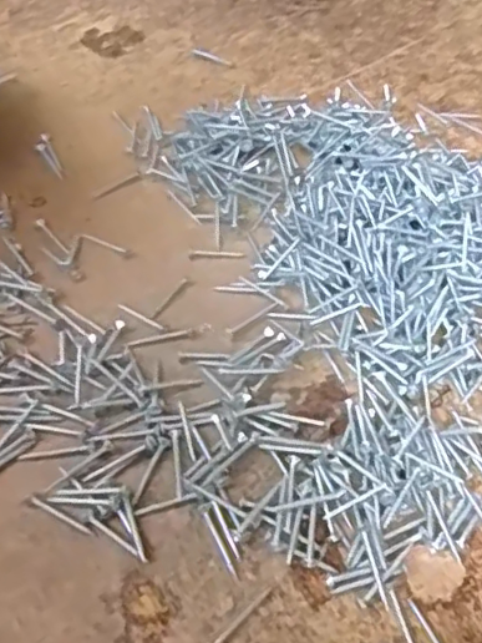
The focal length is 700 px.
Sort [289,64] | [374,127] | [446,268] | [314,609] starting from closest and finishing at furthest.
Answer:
[314,609], [446,268], [374,127], [289,64]

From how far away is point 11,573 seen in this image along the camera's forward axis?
31.6 cm

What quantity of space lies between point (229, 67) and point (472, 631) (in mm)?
412

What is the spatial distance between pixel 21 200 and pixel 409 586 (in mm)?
310

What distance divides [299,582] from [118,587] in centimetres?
7.5

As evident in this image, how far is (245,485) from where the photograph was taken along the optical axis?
33.7 cm

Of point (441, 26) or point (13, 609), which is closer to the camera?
point (13, 609)

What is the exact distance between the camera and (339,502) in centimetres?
32.4

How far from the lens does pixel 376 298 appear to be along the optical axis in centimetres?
38.7

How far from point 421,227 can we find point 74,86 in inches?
11.01

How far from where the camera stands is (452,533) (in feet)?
1.05

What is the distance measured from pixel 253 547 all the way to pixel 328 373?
9.6cm

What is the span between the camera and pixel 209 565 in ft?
1.04

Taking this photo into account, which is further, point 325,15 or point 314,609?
point 325,15

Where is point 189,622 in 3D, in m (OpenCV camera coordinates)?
(-0.019, 0.119, 0.305)

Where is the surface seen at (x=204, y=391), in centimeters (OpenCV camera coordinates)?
(-1.7, 3.4, 36.7)

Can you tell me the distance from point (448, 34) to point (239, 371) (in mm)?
389

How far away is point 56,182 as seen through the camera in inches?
17.85

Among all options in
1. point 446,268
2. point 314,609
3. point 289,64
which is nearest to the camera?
point 314,609

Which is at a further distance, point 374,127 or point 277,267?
point 374,127

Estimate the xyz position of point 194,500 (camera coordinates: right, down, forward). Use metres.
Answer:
(-0.019, 0.078, 0.331)

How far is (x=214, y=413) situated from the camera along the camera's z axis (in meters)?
0.35

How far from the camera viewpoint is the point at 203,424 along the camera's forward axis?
1.162ft
